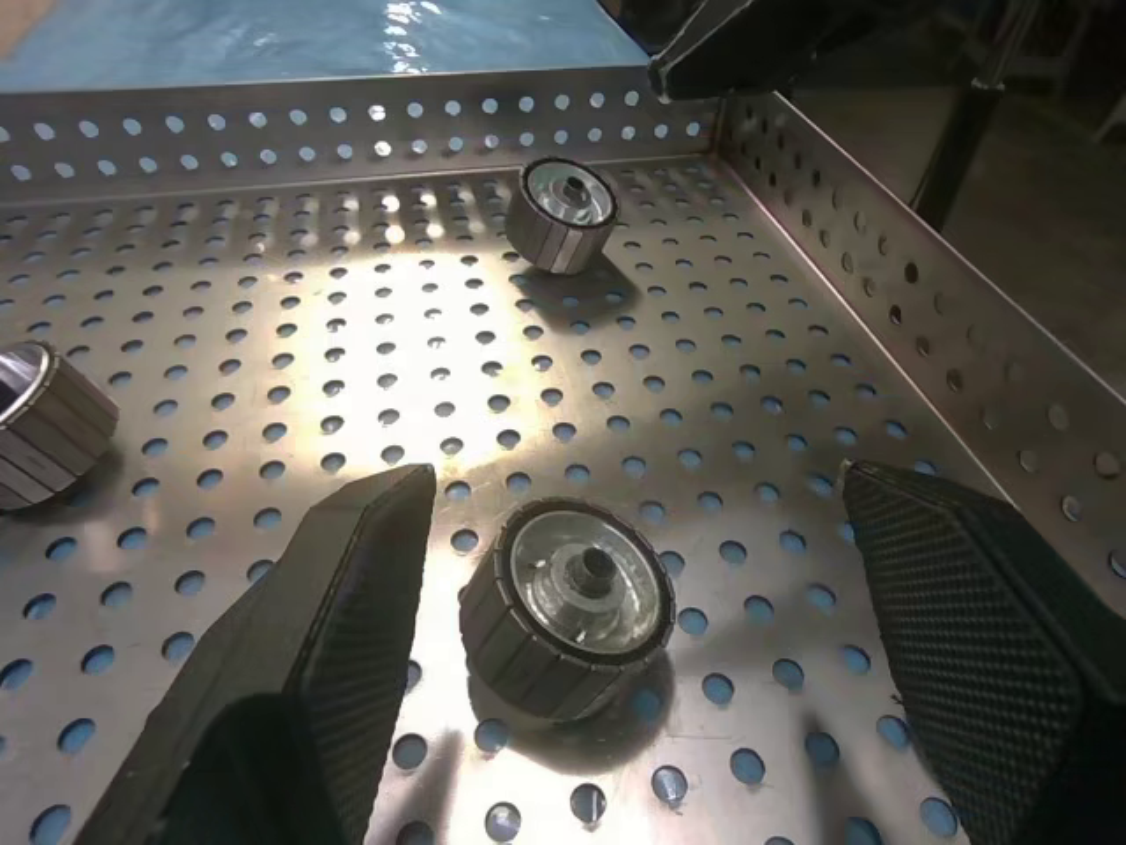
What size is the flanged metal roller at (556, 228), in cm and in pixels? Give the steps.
Actual span: about 3.7 cm
Endpoints: (544, 268), (578, 165)
Span in the image = sqrt((578 - 544)^2 + (268 - 165)^2) = 108 px
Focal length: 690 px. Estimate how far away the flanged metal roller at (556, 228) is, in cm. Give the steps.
Depth = focal length * actual span / span in the image = 690 * 3.7 / 108 = 23.6 cm
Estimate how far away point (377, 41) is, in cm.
39.7
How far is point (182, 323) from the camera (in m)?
0.214
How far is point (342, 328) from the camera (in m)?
0.214
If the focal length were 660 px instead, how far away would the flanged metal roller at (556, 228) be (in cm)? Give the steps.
Depth = focal length * actual span / span in the image = 660 * 3.7 / 108 = 22.6 cm
